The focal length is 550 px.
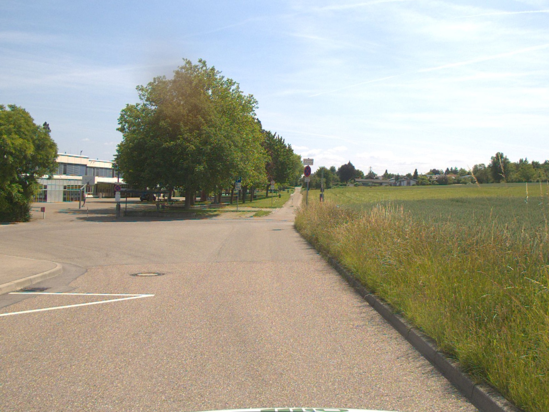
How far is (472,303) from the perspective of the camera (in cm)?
570

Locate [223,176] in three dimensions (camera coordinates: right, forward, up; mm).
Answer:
(-4835, 52037, 2635)

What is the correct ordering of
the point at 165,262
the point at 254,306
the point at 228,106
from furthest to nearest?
the point at 228,106 > the point at 165,262 > the point at 254,306

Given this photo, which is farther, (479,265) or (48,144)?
(48,144)

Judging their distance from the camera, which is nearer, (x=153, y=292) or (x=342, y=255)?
(x=153, y=292)

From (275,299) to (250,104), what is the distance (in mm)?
58788

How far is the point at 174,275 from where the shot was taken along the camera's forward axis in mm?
12122

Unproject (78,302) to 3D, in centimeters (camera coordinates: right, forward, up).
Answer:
(-300, 847, -140)

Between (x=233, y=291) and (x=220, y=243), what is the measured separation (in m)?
11.6

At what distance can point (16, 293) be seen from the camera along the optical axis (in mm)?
9219

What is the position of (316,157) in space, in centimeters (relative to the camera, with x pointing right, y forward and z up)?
(234, 3042, 255)

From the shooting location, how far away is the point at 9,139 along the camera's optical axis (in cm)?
4103

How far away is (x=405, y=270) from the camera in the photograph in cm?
730

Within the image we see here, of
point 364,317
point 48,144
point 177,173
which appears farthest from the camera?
point 177,173

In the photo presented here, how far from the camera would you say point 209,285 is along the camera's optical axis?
34.5 ft

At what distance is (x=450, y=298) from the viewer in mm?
6356

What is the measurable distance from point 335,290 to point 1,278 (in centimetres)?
620

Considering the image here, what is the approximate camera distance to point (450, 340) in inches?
217

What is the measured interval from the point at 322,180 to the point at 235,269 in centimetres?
2287

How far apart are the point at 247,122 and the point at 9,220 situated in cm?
2978

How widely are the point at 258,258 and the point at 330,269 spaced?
3256mm

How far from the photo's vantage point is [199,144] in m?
49.3

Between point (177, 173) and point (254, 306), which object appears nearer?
point (254, 306)
